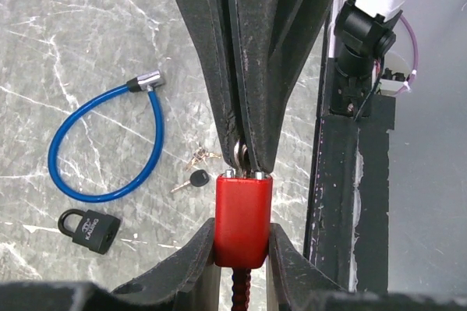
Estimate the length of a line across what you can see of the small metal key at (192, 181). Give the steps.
Real size ~ 6.5 cm
Edge pixels: (170, 192), (207, 174)
Size in pixels = sqrt((207 - 170)**2 + (192 - 174)**2) = 41 px
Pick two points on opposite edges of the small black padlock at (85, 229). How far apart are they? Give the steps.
Real size ~ 5.0 cm
Edge pixels: (80, 244), (93, 211)
Size in pixels = sqrt((93 - 80)**2 + (244 - 211)**2) = 35 px
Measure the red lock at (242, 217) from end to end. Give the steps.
Real size ~ 3.0 cm
Edge pixels: (240, 268), (244, 178)
Size in pixels = sqrt((244 - 240)**2 + (268 - 178)**2) = 90 px
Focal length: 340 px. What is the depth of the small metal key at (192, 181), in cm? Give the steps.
Distance from the camera = focal length * real size / size in pixels = 340 * 6.5 / 41 = 53.9 cm
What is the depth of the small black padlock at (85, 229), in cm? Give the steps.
Distance from the camera = focal length * real size / size in pixels = 340 * 5.0 / 35 = 48.6 cm
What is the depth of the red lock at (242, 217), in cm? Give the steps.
Distance from the camera = focal length * real size / size in pixels = 340 * 3.0 / 90 = 11.3 cm
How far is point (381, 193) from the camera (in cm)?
53.2
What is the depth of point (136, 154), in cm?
55.5
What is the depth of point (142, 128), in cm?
57.2
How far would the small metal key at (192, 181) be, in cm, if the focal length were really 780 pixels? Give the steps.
Distance from the camera = focal length * real size / size in pixels = 780 * 6.5 / 41 = 123.7 cm
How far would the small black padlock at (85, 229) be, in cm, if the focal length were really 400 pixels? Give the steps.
Distance from the camera = focal length * real size / size in pixels = 400 * 5.0 / 35 = 57.1 cm
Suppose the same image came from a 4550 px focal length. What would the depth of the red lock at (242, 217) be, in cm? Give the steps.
Distance from the camera = focal length * real size / size in pixels = 4550 * 3.0 / 90 = 151.7 cm
